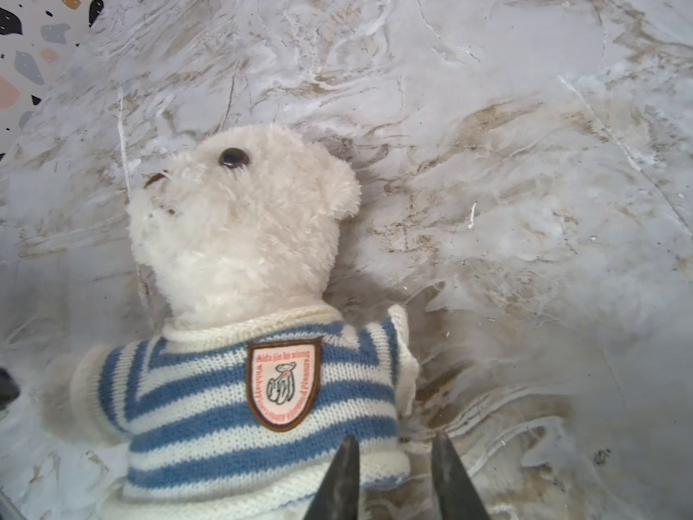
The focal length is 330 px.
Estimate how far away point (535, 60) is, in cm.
25.2
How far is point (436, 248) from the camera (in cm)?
22.7
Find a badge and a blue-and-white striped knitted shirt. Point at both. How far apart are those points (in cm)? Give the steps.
Badge: pixel (282, 380), depth ≈ 14.5 cm
Blue-and-white striped knitted shirt: pixel (161, 394), depth ≈ 15.2 cm
Gap in the image plane ≈ 5.8 cm
Depth gap = 15.2 - 14.5 = 0.7 cm
Straight-line distance = sqrt(gap in the image plane^2 + depth gap^2) = sqrt(5.8^2 + 0.7^2) = 5.8 cm
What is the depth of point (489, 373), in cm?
19.4
